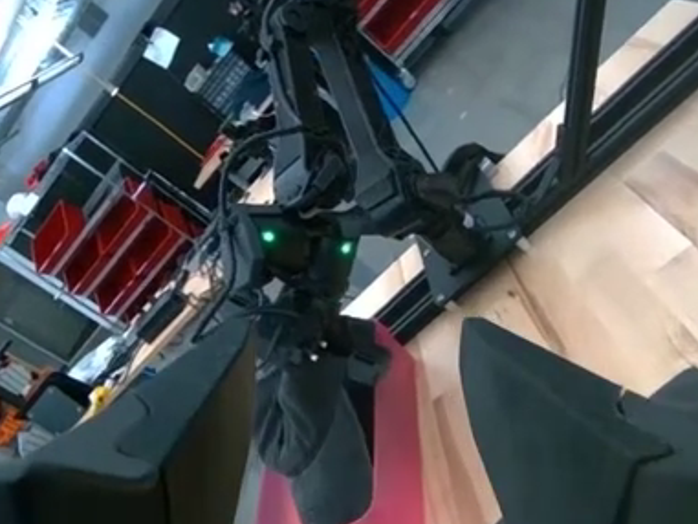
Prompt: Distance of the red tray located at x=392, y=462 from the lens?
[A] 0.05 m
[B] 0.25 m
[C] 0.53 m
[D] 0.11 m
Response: C

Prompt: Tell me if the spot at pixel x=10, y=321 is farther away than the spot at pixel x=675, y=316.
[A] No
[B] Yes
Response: B

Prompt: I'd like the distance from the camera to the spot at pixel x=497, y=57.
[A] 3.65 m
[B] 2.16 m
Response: A

